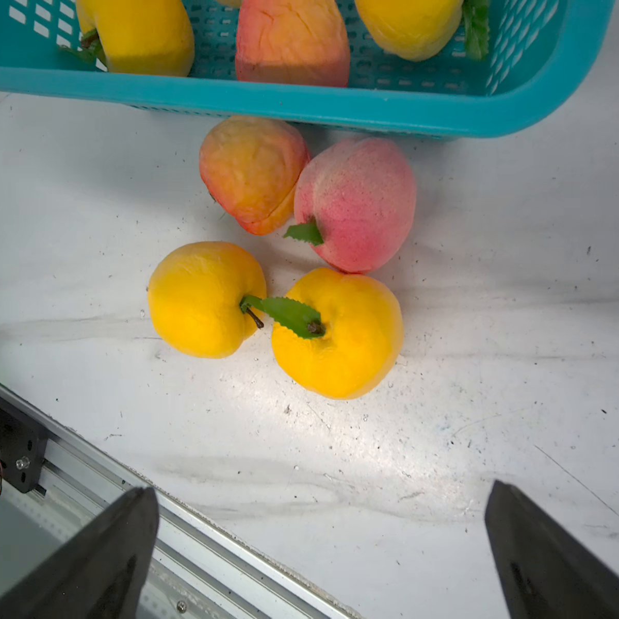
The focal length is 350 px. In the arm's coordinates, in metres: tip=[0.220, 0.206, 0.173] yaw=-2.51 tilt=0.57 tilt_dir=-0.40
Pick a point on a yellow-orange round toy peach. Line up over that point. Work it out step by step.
Yellow-orange round toy peach: pixel (293, 46)
Going straight down, the gripper lands at: (392, 390)
Gap right in the picture ~ -0.048 m
Gap up in the picture ~ 0.192 m
Picture right, in the arm's axes = (cos(yaw), sin(yaw)) = (cos(-2.51), sin(-2.51)) = (-0.807, -0.590)
Picture up, in the arm's axes = (-sin(yaw), cos(yaw)) = (0.590, -0.807)
Move = gap right * picture right + gap up * picture up = -0.048 * (-0.807, -0.590) + 0.192 * (0.590, -0.807) = (0.152, -0.127) m
Target = tip + move = (0.220, 0.206) + (0.152, -0.127) = (0.372, 0.079) m
Length of the move = sqrt(0.152**2 + (-0.127)**2) = 0.198 m
Lined up to begin with (within 0.02 m)? 0.198 >= 0.02, so no
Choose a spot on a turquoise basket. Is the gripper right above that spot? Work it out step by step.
Turquoise basket: pixel (454, 82)
Going straight down, the gripper lands at: (392, 390)
Gap right in the picture ~ 0.041 m
Gap up in the picture ~ 0.193 m
Picture right, in the arm's axes = (cos(yaw), sin(yaw)) = (cos(-2.51), sin(-2.51)) = (-0.807, -0.590)
Picture up, in the arm's axes = (-sin(yaw), cos(yaw)) = (0.590, -0.807)
Move = gap right * picture right + gap up * picture up = 0.041 * (-0.807, -0.590) + 0.193 * (0.590, -0.807) = (0.081, -0.180) m
Target = tip + move = (0.220, 0.206) + (0.081, -0.180) = (0.301, 0.026) m
Length of the move = sqrt(0.081**2 + (-0.180)**2) = 0.197 m
Lined up (within 0.02 m)? 0.197 >= 0.02, so no
